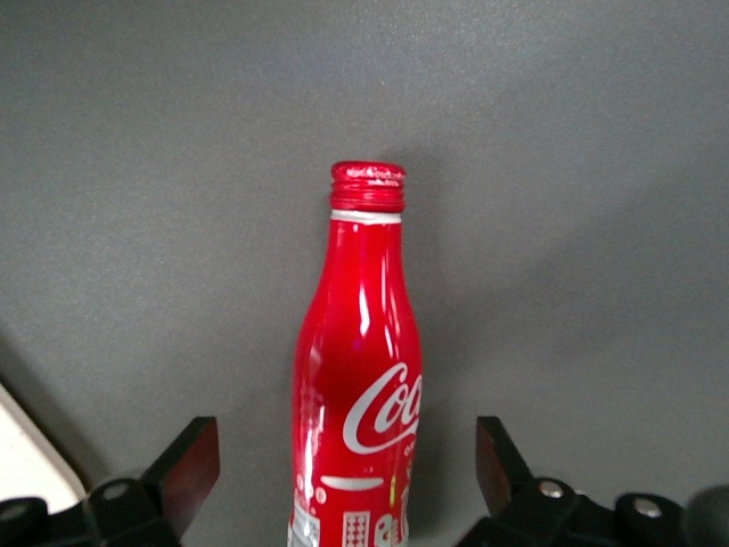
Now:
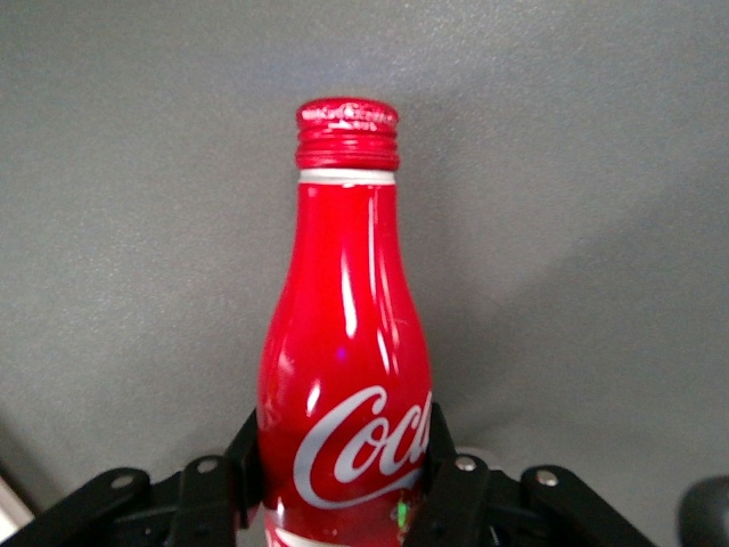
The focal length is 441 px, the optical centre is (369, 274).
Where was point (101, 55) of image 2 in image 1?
[146, 111]
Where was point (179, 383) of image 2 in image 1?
[199, 368]
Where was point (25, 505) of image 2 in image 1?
[70, 467]
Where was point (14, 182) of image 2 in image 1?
[71, 208]
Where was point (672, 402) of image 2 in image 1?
[579, 384]
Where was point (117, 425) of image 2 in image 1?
[148, 402]
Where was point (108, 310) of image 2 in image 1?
[144, 310]
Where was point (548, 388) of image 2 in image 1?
[487, 373]
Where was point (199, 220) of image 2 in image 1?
[220, 241]
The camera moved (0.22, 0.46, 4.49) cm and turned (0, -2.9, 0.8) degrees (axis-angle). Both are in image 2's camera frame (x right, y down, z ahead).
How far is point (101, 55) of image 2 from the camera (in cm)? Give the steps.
Same point in image 1: (146, 111)
Lens distortion: small
Without the rotation = (146, 111) rotated by (0, 2.9, -0.8) degrees = (171, 118)
Shift in x = 171 − 101 = 70 px
Pixels from centre = 171 − 369 = -198 px
Depth = (focal length × move right − pixels from centre × move ahead) / shift = (441 × 0.22 − (-198) × 4.49) / 70 = (97.02 − (-889.02)) / 70 = 986.04 / 70 = 14.1 cm
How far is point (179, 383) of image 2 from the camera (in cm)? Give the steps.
Same point in image 1: (199, 368)
Lens distortion: small
Without the rotation = (199, 368) rotated by (0, 2.9, -0.8) degrees = (225, 368)
Shift in x = 225 − 179 = 46 px
Pixels from centre = 225 − 369 = -144 px
Depth = (focal length × move right − pixels from centre × move ahead) / shift = (441 × 0.22 − (-144) × 4.49) / 46 = (97.02 − (-646.56)) / 46 = 743.58 / 46 = 16.2 cm
